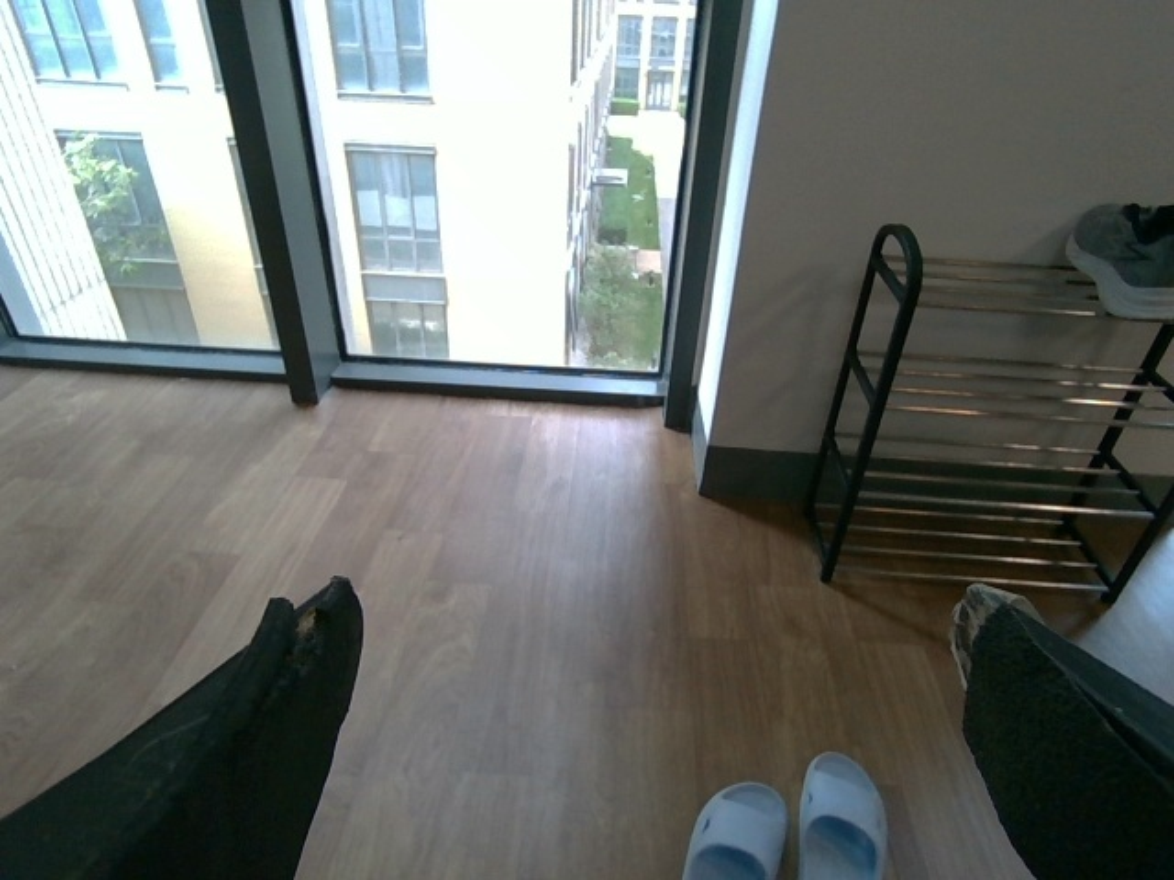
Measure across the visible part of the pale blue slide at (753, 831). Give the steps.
Actual size ≈ 9.4 cm
Edge pixels: (694, 831), (786, 831)
Size in pixels = 786 - 694 = 92 px
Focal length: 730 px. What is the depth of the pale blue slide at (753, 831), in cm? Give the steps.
Depth = focal length · actual size / size in pixels = 730 · 9.4 / 92 = 74.6 cm
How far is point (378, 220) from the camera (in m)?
1.521
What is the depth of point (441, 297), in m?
1.590
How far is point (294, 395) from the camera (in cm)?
156.3
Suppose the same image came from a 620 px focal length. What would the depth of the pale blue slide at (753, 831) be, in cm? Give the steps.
Depth = focal length · actual size / size in pixels = 620 · 9.4 / 92 = 63.3 cm
